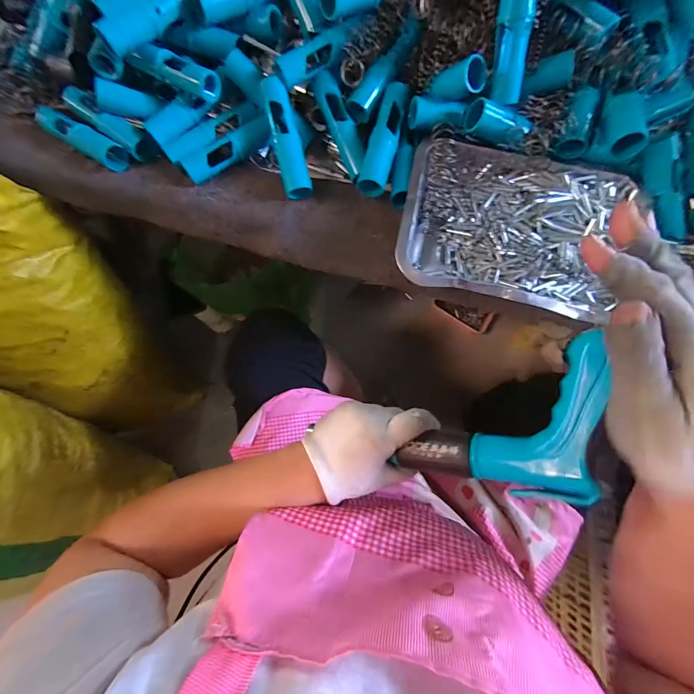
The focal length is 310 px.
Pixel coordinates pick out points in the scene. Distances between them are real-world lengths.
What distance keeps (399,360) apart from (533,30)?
2.705ft

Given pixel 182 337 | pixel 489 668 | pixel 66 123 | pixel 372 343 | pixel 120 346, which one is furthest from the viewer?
pixel 372 343

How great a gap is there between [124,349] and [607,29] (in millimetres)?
827

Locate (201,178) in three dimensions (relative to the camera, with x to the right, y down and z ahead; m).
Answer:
(-0.171, -0.197, 0.368)

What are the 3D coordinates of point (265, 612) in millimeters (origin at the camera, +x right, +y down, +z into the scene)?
(-48, 156, 185)

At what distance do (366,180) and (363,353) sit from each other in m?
0.74

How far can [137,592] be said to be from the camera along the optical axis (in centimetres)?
22.1

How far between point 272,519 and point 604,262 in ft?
0.91

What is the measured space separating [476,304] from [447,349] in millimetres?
162

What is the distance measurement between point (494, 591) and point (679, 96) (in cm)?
51.4

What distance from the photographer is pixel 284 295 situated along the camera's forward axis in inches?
30.60

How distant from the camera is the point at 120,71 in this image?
1.196 feet

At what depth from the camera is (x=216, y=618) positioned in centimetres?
18.7

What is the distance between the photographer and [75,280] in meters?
0.51

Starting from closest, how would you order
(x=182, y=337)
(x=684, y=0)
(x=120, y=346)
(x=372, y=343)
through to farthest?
(x=684, y=0), (x=120, y=346), (x=182, y=337), (x=372, y=343)

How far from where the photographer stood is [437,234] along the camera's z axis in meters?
0.35

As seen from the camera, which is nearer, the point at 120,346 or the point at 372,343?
the point at 120,346

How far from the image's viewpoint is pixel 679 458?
0.16 meters

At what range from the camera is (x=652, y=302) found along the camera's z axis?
0.16 m

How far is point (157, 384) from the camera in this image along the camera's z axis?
76.3cm

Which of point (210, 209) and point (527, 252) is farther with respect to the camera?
point (210, 209)

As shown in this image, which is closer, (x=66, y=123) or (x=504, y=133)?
(x=504, y=133)

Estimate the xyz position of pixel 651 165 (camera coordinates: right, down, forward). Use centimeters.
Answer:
(32.3, -19.3, 33.3)
